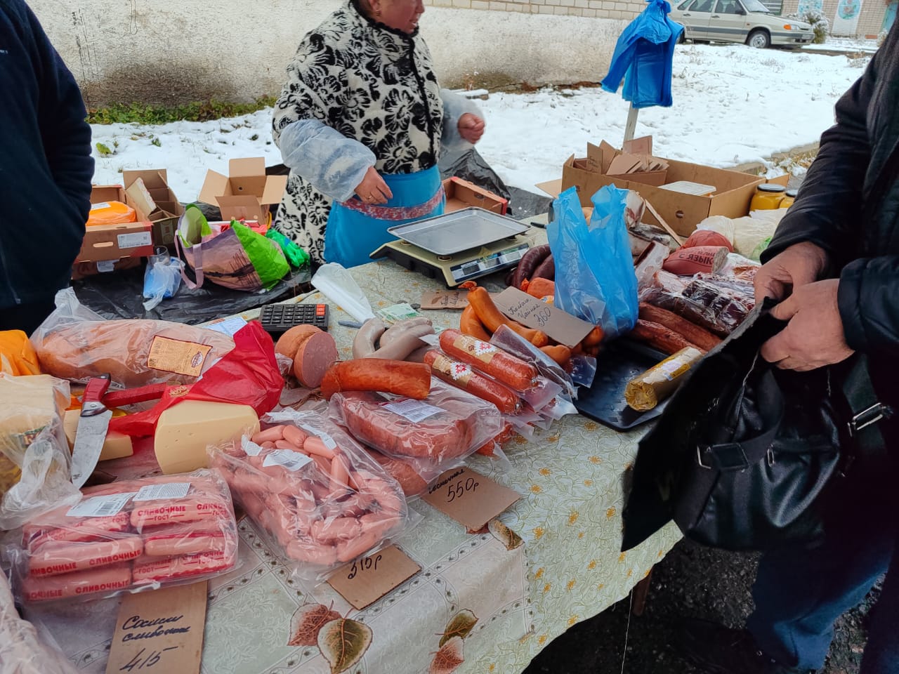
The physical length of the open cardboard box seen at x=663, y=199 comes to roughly 0.68 m.
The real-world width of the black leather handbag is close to 0.39 m.
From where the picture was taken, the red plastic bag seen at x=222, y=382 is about 0.96 m away.
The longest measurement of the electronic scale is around 0.36 m.
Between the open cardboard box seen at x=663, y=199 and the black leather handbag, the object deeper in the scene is the open cardboard box.
